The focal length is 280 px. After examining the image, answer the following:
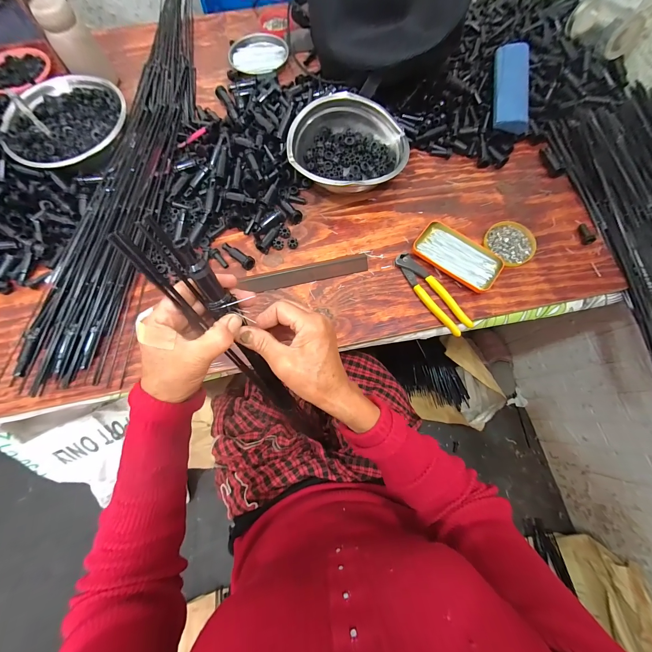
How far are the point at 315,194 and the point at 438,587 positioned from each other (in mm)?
573

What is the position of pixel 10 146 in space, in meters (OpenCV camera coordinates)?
(-0.581, -0.331, 0.525)

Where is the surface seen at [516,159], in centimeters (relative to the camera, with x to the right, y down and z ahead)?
(38.6, -33.7, 57.8)

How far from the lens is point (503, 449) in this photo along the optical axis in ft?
3.761

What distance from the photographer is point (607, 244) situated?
514 millimetres

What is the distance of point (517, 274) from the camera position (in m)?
0.498

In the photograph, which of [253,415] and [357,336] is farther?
[253,415]

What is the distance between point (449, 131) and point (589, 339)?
28.71 inches

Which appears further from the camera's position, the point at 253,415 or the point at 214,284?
the point at 253,415

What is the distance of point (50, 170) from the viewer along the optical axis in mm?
527

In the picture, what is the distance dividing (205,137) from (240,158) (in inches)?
3.80

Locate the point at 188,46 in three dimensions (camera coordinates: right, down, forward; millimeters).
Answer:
(-340, -690, 703)

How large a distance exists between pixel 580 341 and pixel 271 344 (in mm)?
1009

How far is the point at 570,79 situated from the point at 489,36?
193 mm

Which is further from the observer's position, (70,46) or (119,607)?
(70,46)

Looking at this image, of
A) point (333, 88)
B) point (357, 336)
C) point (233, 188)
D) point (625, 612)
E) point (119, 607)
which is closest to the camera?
point (119, 607)

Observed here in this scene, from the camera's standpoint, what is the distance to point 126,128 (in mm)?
545

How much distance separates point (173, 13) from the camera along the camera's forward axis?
0.747 metres

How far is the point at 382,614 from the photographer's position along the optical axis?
0.197 metres

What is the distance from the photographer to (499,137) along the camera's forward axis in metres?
0.581

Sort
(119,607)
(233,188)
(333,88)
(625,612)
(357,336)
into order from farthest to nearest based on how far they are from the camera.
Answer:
(625,612), (333,88), (233,188), (357,336), (119,607)

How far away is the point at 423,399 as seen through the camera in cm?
115.8

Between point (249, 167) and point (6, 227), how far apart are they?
1.438 feet
